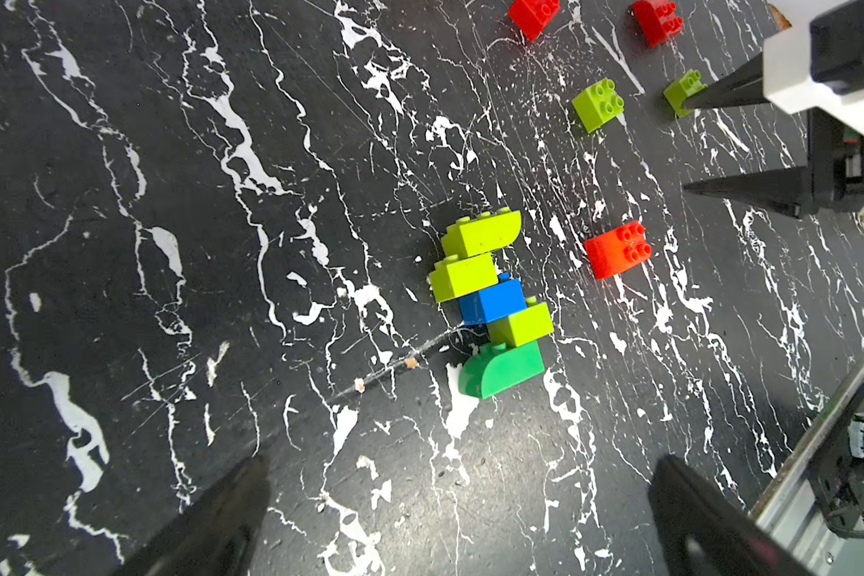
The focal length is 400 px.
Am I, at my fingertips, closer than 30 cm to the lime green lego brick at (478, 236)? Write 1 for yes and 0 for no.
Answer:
1
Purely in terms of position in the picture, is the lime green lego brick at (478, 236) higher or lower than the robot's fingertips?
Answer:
higher
